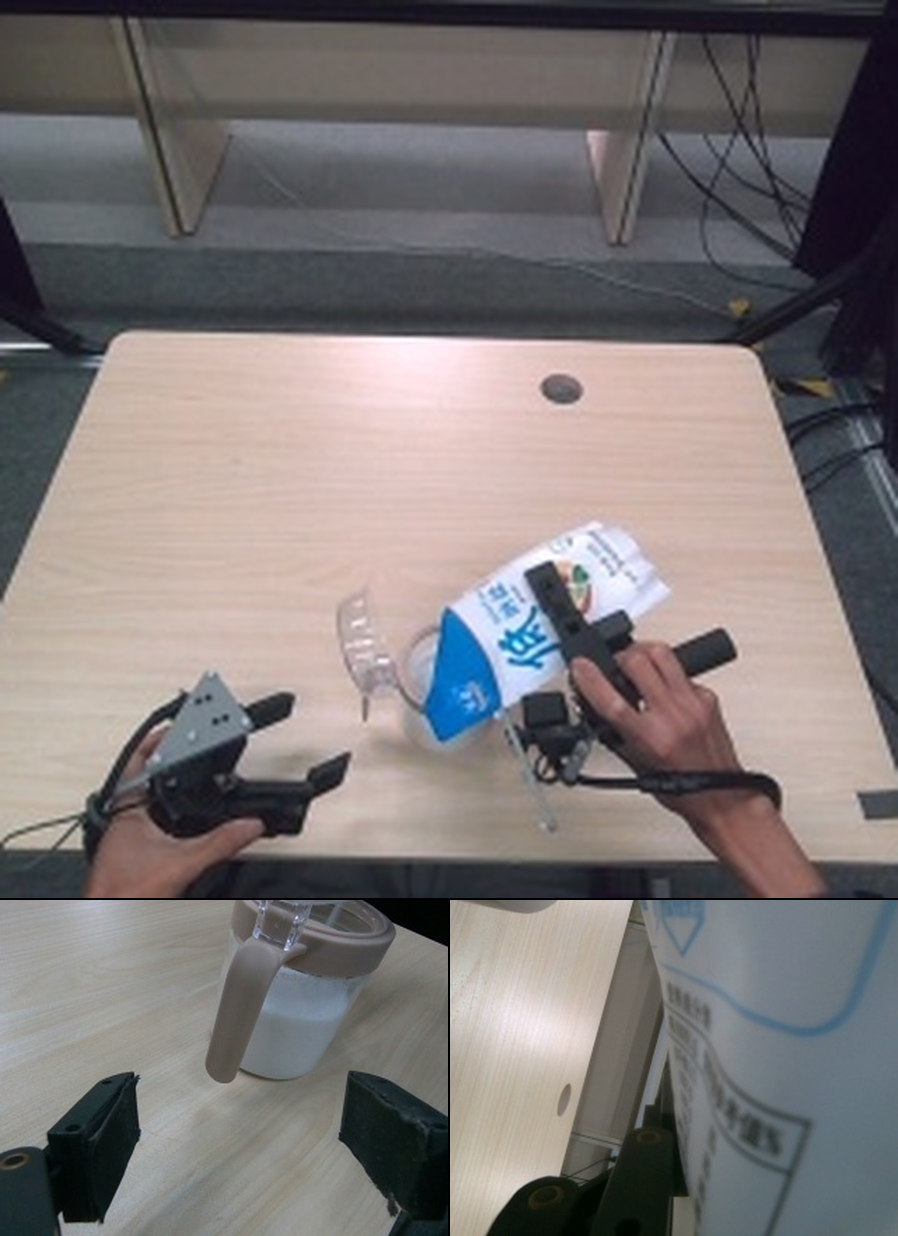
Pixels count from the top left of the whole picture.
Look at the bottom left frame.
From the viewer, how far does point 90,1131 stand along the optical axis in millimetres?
68

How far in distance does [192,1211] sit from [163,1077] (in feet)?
0.25

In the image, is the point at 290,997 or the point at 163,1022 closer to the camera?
the point at 290,997

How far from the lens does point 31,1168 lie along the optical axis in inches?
2.42

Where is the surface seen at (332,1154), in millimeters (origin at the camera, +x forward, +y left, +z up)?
(165, -58, -46)

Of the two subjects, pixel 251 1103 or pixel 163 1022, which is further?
pixel 163 1022

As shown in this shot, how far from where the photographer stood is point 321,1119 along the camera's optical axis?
18.0 cm

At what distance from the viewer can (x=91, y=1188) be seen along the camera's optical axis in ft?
0.22

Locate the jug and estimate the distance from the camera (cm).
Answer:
[301,998], 14.8 cm

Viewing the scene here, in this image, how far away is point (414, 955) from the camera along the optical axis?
1.243 feet

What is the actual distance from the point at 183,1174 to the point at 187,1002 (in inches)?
5.36

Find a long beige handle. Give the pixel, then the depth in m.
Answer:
(238, 1005), 0.124 m

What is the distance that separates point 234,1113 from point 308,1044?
5.8 centimetres

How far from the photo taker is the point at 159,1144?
0.488 feet

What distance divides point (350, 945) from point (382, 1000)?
19.5 centimetres

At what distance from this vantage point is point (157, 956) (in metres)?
0.27

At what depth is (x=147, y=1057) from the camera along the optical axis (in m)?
0.19

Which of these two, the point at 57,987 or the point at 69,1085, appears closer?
the point at 69,1085

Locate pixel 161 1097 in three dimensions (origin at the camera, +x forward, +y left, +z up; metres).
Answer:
(0.168, 0.035, -0.017)
